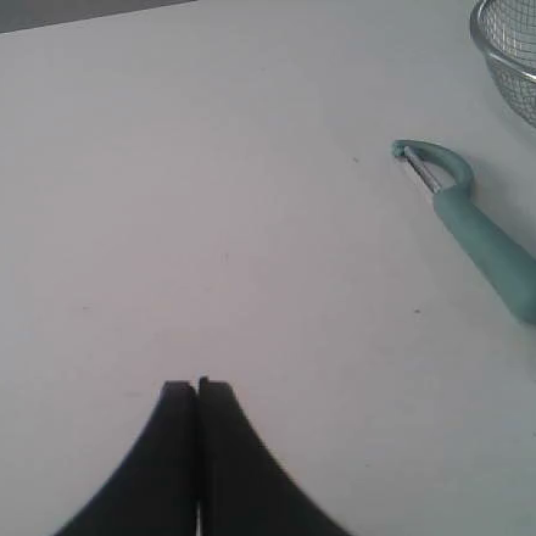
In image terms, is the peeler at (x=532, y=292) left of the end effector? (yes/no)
No.
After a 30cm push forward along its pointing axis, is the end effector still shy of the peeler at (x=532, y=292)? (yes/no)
No.
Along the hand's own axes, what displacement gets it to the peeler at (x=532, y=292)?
Right: 15.5cm, down: 3.6cm, forward: 15.2cm.
